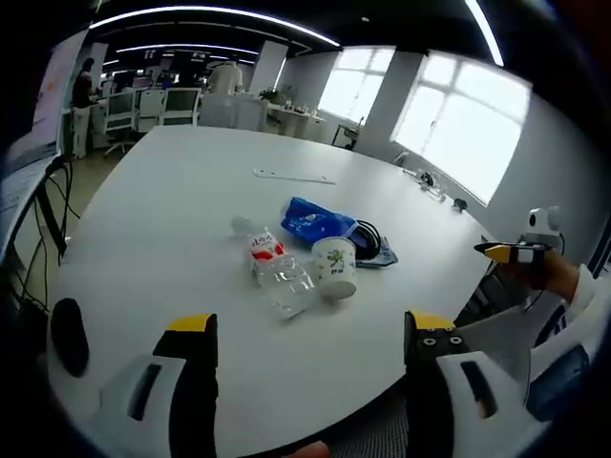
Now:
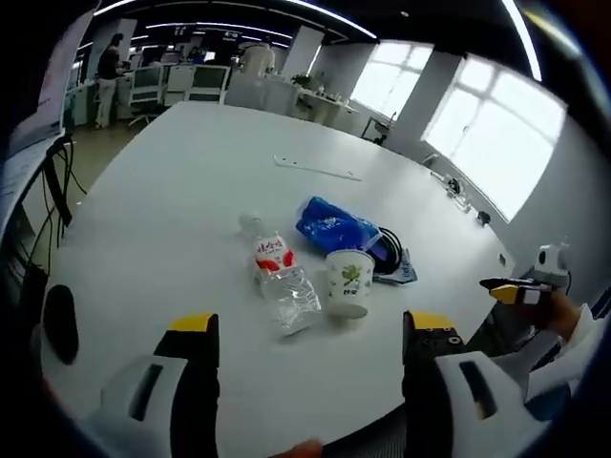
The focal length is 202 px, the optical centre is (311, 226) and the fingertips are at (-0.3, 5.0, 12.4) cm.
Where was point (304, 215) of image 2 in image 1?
[287, 214]
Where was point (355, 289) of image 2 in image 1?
[341, 268]
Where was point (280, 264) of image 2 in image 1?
[273, 253]
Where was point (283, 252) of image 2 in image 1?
[273, 244]
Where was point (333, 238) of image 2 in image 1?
[316, 231]
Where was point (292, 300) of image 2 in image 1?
[288, 283]
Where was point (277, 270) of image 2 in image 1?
[271, 258]
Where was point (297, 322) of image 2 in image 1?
[294, 305]
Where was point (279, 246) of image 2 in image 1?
[269, 239]
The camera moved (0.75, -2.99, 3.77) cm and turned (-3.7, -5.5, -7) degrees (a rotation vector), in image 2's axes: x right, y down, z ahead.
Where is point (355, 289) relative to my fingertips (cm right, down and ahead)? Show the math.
Match in image 1: (341, 268)
Lens distortion: too large to triangulate
Depth by eye ≈ 23.7 cm
Right of the camera ≈ 5.5 cm
Down from the camera ≈ 7.8 cm
Offset = (right, down, depth) - fingertips = (5.5, 7.8, 23.7) - (-0.3, 5.0, 12.4) = (5.8, 2.8, 11.3) cm
If I closed now, would that point be between the fingertips? no
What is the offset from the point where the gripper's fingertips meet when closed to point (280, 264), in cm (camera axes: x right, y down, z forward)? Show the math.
Match in image 1: (273, 253)
Lens distortion: small
Corrected for the turn = (273, 253) rotated by (3.7, 5.5, 7) degrees = (291, 236)
Disparity in y = 236 - 264 = -28 px
Pixels from centre = 236 - 226 = 10 px
Depth = (focal length · move down - pixels from centre · move ahead) / disparity = (202 · (-2.99) - 10 · 3.77) / (-28) = (-603.98 - 37.7) / (-28) = -641.68 / (-28) = 22.9 cm
Right of the camera = (x - centre x) · depth / focal length = (280 - 311) · 22.9 / 202 = -3.5 cm
Down from the camera = (y - centre y) · depth / focal length = (264 - 226) · 22.9 / 202 = 4.3 cm
Offset = (right, down, depth) - fingertips = (-3.5, 4.3, 22.9) - (-0.3, 5.0, 12.4) = (-3.2, -0.7, 10.5) cm
If I closed now, would that point be between the fingertips? no
